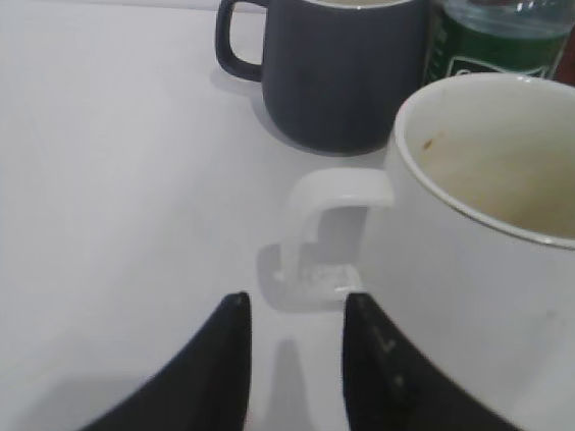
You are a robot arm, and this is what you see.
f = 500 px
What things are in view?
A white mug, a dark mug, a green see-through object and black gripper fingers are in view on a pale surface.
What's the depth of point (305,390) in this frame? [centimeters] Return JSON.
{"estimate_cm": 18.1}
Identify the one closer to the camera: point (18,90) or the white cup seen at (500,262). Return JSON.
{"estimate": "white cup seen at (500,262)"}
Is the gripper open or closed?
Open, at least partly
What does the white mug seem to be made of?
Glazed ceramic
